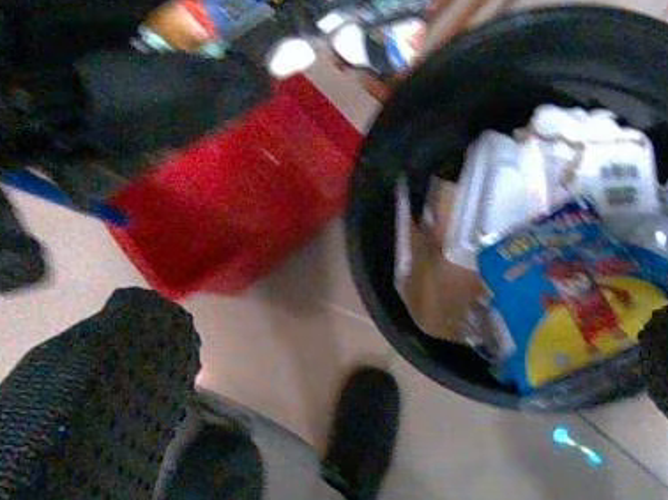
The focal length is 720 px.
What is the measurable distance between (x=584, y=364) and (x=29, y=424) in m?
0.381

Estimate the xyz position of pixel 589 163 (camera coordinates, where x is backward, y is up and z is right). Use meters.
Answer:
(-0.520, 0.064, 0.189)

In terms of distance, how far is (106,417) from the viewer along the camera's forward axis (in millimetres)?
78

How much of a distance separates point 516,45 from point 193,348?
441mm

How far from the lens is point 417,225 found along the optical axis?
542 mm

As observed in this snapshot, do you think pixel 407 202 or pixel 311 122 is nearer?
pixel 407 202

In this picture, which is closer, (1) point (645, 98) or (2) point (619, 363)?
(2) point (619, 363)

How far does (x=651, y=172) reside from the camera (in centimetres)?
51.7

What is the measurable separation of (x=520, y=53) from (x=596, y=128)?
0.082m

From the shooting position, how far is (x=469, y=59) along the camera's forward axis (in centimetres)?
49.9

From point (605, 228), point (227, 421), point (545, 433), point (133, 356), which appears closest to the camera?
point (133, 356)

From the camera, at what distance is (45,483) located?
0.218ft

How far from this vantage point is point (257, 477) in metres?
0.379

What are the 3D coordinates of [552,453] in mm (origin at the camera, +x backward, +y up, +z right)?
(-612, -177, 190)

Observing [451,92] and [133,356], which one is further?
[451,92]

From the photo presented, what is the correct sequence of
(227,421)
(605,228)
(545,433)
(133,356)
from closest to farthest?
(133,356), (227,421), (605,228), (545,433)

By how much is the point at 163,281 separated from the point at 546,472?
16.22 inches

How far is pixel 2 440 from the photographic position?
0.223 ft

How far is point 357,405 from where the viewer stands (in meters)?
0.678

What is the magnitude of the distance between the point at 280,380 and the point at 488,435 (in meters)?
0.220

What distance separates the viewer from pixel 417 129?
1.731ft

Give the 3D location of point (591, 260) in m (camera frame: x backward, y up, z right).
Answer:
(-0.442, -0.006, 0.162)

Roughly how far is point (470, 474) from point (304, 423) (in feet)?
0.577
